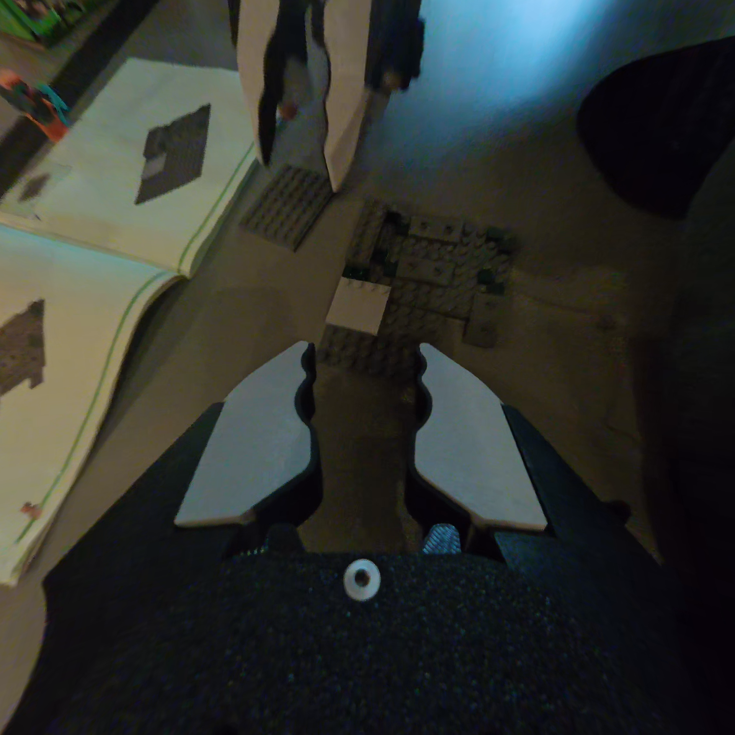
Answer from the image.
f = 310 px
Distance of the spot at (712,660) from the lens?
11.7 cm.
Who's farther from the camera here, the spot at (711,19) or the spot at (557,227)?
The spot at (711,19).
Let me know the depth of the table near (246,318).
19.8 cm.
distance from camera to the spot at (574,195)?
20.4 cm.
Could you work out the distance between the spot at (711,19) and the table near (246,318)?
42.4 cm.
